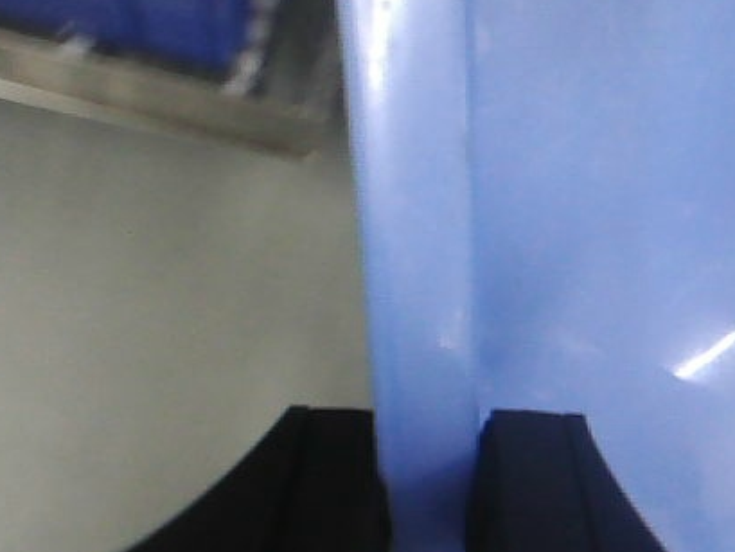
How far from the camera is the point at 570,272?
0.14 metres

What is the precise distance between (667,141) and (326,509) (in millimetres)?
83

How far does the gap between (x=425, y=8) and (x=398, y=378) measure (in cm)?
4.1

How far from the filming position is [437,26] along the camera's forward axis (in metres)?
0.09

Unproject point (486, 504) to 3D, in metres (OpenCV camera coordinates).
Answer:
(0.013, 0.025, 0.096)

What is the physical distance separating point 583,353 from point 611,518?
6.3cm

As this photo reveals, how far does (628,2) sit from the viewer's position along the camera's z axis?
0.13 meters

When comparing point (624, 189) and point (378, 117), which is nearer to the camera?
point (378, 117)

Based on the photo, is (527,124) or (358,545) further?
(527,124)

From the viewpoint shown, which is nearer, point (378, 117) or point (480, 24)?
point (378, 117)

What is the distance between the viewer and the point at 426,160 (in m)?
0.10

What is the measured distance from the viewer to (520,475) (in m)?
0.09

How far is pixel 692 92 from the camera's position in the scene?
13.6cm

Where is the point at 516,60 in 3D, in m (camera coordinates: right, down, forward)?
(0.022, -0.032, 0.131)

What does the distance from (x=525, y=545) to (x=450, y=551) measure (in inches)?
1.09

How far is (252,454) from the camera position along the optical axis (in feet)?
0.32

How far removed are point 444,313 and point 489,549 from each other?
0.03 meters

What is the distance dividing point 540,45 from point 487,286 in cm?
4.2

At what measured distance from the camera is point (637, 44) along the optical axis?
131 millimetres

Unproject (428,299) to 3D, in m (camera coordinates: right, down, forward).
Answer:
(0.007, 0.003, 0.103)

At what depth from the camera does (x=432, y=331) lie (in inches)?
4.08
